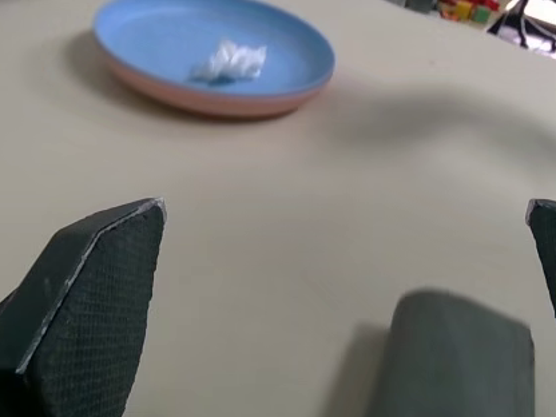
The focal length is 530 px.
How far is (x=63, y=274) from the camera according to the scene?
0.069m

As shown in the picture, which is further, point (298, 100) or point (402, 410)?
point (298, 100)

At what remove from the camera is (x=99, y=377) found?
0.074 m

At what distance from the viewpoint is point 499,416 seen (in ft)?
0.576

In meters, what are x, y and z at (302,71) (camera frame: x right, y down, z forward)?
(0.021, -0.115, 0.434)

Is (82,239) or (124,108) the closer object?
(82,239)

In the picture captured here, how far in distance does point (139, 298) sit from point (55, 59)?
1.180 ft

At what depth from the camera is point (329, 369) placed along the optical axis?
21.4cm

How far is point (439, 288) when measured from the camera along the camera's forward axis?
0.864ft

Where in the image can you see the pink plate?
(225, 103)

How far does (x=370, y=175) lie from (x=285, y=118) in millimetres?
83

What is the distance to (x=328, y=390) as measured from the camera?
206 mm

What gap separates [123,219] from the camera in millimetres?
85

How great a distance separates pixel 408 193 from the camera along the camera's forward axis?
333mm

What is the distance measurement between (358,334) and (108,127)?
203 millimetres

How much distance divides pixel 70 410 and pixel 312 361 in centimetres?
15.8

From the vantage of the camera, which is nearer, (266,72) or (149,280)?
(149,280)

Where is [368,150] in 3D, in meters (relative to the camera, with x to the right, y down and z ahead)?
(0.064, -0.041, 0.371)
